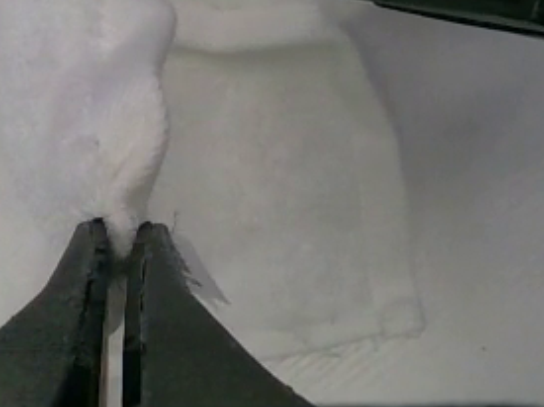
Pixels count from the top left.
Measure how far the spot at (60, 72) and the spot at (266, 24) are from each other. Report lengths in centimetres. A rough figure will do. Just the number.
14
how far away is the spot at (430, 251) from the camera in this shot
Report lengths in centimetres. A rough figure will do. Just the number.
30
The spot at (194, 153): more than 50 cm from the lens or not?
Nope.
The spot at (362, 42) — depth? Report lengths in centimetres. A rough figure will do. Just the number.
30
